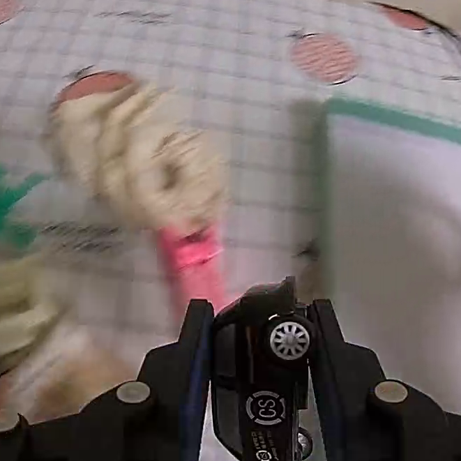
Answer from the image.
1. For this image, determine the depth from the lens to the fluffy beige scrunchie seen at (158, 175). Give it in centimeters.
approximately 24.1 centimeters
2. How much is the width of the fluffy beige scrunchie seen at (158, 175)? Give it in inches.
approximately 2.4 inches
